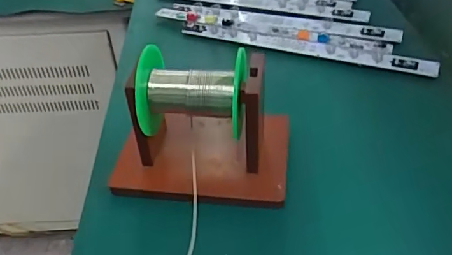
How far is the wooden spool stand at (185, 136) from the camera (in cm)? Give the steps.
Opposite edges: (108, 180), (286, 179)
True size ≈ 13.8 cm
Apparent size = sqrt((286 - 108)^2 + (180 - 179)^2) = 178 px
Focal length ≈ 430 px
Depth = focal length * true size / apparent size = 430 * 13.8 / 178 = 33.3 cm
